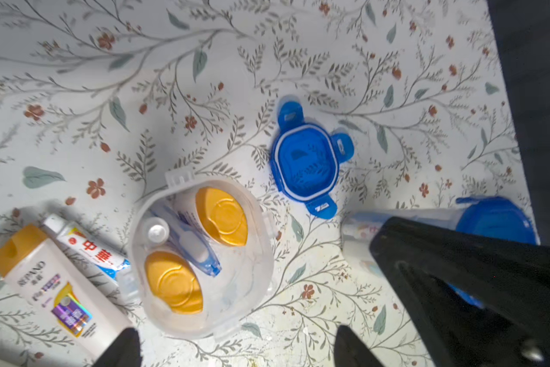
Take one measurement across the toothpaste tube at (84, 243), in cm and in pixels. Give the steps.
Real size ≈ 7.4 cm
Opposite edges: (47, 217), (121, 269)
Size in pixels = √((121 - 47)² + (269 - 217)²) = 90 px
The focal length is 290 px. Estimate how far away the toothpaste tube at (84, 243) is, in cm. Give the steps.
Depth = focal length · real size / size in pixels = 290 · 7.4 / 90 = 23.8 cm
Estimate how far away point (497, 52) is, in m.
0.452
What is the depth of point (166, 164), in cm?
28.9
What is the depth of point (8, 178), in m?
0.247
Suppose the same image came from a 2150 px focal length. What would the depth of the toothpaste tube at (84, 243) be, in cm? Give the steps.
Depth = focal length · real size / size in pixels = 2150 · 7.4 / 90 = 176.8 cm
